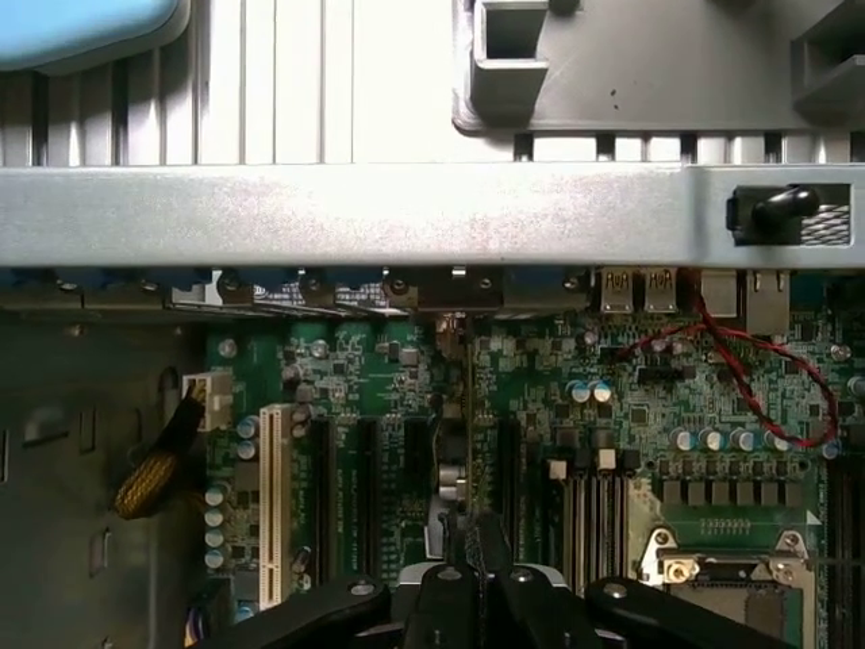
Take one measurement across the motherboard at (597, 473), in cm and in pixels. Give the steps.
Real size ~ 27.7 cm
Opposite edges: (207, 453), (829, 485)
Size in the image = sqrt((829 - 207)**2 + (485 - 453)**2) = 623 px
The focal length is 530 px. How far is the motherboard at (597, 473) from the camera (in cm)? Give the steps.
Depth = focal length * real size / size in the image = 530 * 27.7 / 623 = 23.6 cm
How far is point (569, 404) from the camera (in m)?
0.235
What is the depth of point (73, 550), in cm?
16.7
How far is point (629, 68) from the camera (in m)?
0.249
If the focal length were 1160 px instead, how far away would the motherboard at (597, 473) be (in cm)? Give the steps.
Depth = focal length * real size / size in the image = 1160 * 27.7 / 623 = 51.6 cm
